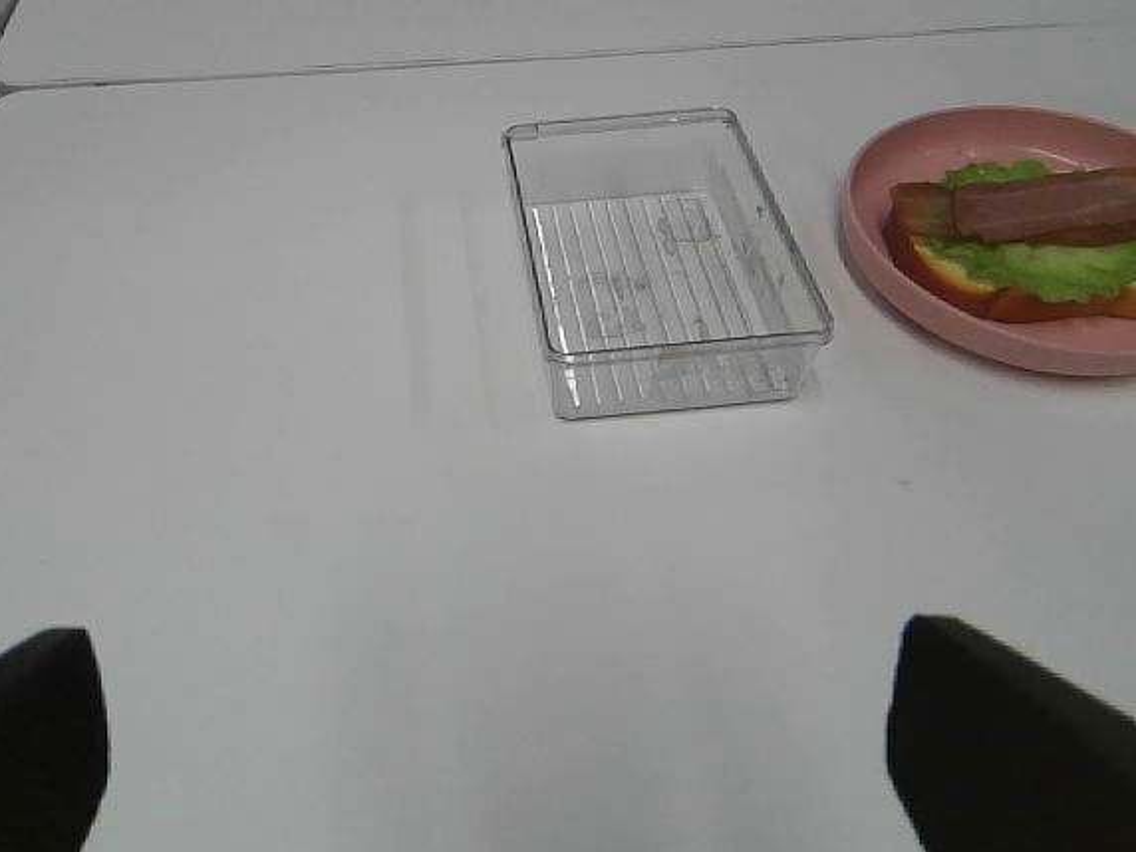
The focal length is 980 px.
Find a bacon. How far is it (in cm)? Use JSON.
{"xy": [1019, 209], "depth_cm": 50.6}
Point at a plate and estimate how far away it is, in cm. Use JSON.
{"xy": [930, 143], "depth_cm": 59.8}
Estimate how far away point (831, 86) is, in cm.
67.1
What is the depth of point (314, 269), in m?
0.56
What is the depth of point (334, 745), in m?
0.37
